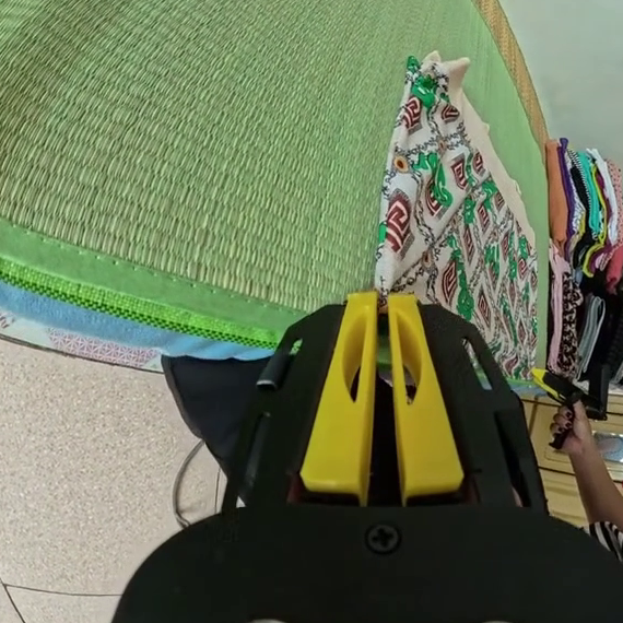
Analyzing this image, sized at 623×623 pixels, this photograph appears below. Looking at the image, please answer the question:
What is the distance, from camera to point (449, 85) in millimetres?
377

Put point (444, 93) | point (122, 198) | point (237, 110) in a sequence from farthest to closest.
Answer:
point (444, 93), point (237, 110), point (122, 198)

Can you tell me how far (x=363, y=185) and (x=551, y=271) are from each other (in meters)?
1.221

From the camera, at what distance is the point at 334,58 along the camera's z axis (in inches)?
10.03

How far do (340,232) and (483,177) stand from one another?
1.370ft

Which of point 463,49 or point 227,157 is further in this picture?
point 463,49

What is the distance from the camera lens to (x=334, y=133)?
10.54 inches

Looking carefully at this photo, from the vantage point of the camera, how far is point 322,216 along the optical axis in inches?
10.28

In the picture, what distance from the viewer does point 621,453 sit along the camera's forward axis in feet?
4.053

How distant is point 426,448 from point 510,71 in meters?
1.182

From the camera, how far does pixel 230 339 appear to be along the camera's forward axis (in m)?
0.214

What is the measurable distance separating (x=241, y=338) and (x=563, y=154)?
157.0cm

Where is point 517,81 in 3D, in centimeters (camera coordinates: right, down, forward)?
(66.8, -81.8, 72.3)

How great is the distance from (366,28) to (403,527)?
44.5cm

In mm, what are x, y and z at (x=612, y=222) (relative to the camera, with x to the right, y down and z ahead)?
(1231, -380, 837)

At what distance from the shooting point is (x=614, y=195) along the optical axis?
0.824 metres

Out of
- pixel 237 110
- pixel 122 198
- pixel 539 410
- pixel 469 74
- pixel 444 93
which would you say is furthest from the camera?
pixel 539 410

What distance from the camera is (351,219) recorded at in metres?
0.284

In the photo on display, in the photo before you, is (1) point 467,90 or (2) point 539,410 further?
(2) point 539,410

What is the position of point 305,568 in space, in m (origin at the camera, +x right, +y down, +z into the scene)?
(-0.004, 0.045, 0.044)

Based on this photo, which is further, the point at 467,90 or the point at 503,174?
the point at 503,174

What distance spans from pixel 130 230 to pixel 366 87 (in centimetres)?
28.6

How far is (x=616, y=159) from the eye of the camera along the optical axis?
3.287 ft
